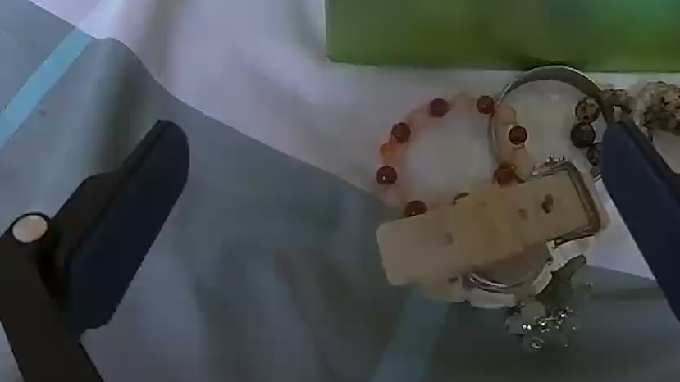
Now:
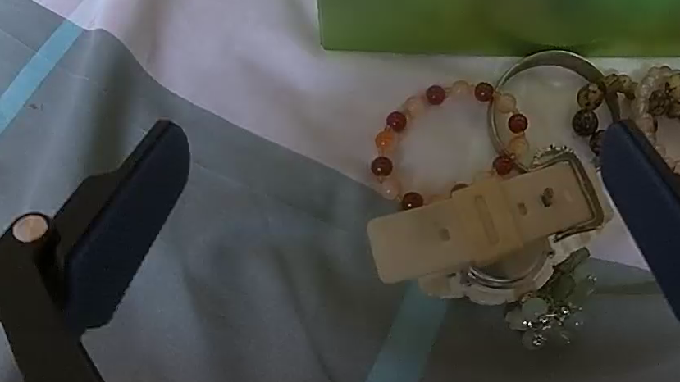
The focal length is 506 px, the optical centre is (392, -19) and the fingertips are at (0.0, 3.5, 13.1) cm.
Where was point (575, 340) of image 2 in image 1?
[573, 344]
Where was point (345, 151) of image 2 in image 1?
[350, 160]
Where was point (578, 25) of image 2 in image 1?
[577, 41]
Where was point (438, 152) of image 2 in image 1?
[440, 162]
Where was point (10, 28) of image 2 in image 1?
[18, 34]
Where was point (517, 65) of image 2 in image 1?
[517, 79]
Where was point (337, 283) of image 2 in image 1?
[342, 289]
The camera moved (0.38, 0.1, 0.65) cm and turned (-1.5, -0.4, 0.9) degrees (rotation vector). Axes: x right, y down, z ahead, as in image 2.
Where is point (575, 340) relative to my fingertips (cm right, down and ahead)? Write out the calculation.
In image 1: (573, 344)
Lens distortion: too large to triangulate
Depth by eye ≈ 13.5 cm
Right of the camera ≈ 6.4 cm
Down from the camera ≈ 12.5 cm
From the fingertips = (right, down, depth) - fingertips = (6.4, 12.5, 13.5) - (0.0, 3.5, 13.1) = (6.4, 9.0, 0.4) cm
Between the fingers? no
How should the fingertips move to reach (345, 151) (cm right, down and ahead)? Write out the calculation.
In image 1: (350, 160)
Lens distortion: too large to triangulate
Depth by eye ≈ 18.4 cm
Right of the camera ≈ -1.8 cm
Down from the camera ≈ 6.4 cm
From the fingertips = (right, down, depth) - fingertips = (-1.8, 6.4, 18.4) - (0.0, 3.5, 13.1) = (-1.8, 2.9, 5.3) cm
Between the fingers? no
